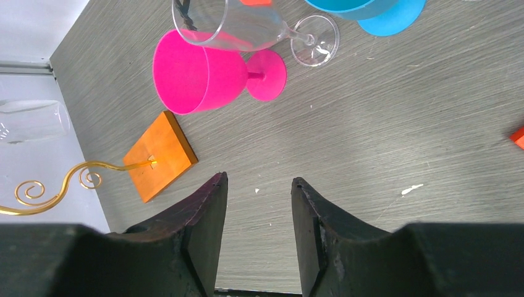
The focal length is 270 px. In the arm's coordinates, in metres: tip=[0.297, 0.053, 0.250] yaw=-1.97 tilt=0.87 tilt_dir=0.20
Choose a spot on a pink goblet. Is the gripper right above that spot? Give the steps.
Pink goblet: pixel (193, 86)
Spot straight below the gripper: (364, 132)
Offset right in the image ~ -0.160 m
Offset up in the image ~ 0.056 m
Image right, in the arm's axes = (cos(yaw), sin(yaw)) = (cos(-1.97), sin(-1.97)) = (-0.389, -0.921)
Image up, in the arm's axes = (-sin(yaw), cos(yaw)) = (0.921, -0.389)
Move = offset right * image right + offset up * image up = -0.160 * (-0.389, -0.921) + 0.056 * (0.921, -0.389) = (0.114, 0.126) m
New position = tip + move = (0.297, 0.053) + (0.114, 0.126) = (0.411, 0.179) m
Length of the move = sqrt(0.114**2 + 0.126**2) = 0.170 m
Lined up (within 0.02 m)? 0.170 >= 0.02, so no
